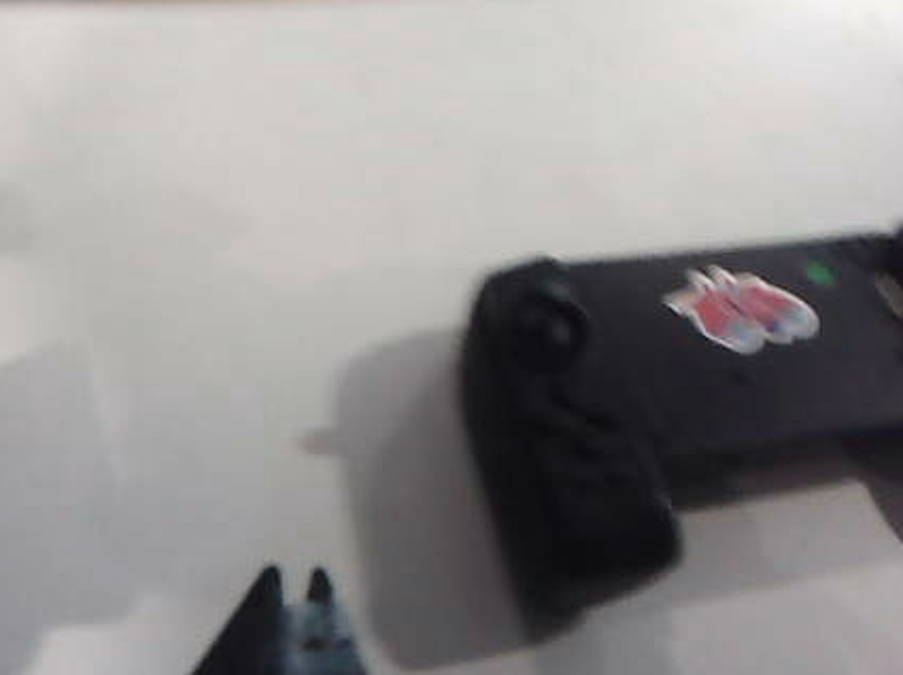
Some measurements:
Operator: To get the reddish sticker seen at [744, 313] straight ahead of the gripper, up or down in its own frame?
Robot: Down.
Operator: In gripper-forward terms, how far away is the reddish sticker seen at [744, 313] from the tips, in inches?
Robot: Approx. 8.5in.
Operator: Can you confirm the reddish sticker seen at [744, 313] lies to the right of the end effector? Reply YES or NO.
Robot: YES.
